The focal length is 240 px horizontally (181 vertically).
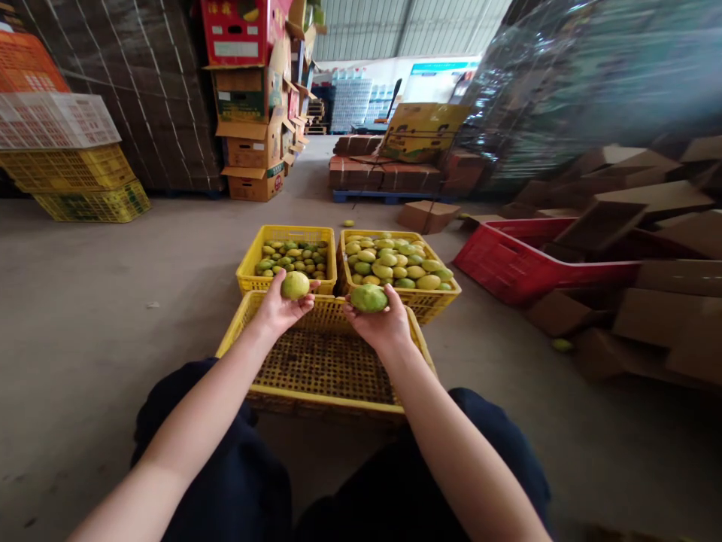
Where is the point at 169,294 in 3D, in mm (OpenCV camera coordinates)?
(-847, 148, 878)

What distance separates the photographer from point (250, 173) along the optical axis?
1.673m

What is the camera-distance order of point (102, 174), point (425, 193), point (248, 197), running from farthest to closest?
point (425, 193) > point (248, 197) > point (102, 174)

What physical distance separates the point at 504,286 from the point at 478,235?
330 millimetres

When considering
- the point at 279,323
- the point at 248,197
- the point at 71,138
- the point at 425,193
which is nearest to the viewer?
the point at 279,323

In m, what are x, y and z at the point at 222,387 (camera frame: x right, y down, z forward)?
(-0.160, 0.187, 0.253)

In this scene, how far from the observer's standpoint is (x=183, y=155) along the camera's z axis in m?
1.452

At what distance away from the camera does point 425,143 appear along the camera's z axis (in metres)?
2.141

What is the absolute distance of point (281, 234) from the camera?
111.5 cm

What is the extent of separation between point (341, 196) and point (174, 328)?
5.601 ft

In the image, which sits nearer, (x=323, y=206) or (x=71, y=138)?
(x=71, y=138)

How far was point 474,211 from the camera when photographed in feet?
8.000

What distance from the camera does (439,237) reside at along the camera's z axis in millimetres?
1853

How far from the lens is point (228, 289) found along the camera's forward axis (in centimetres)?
98.9

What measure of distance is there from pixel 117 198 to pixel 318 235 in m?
1.480

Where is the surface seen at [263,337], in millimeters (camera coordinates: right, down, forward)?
(-133, 124, 312)

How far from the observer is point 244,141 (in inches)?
59.86

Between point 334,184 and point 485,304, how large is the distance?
1458 mm

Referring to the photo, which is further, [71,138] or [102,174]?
[102,174]

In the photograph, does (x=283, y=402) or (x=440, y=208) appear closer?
(x=283, y=402)

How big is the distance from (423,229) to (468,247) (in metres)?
0.410

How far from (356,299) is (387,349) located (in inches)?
3.78

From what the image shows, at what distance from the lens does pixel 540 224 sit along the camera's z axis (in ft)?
5.217
